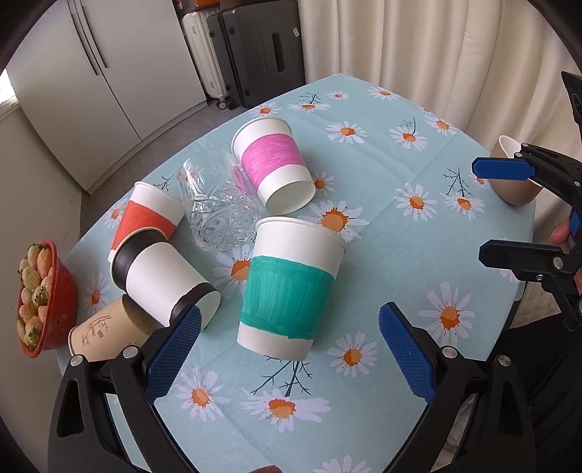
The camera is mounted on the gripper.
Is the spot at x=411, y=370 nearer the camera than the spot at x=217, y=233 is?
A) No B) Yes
B) Yes
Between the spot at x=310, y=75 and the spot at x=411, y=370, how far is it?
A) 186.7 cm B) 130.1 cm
B) 130.1 cm
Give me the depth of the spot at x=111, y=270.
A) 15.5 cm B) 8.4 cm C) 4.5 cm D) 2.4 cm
A) 15.5 cm
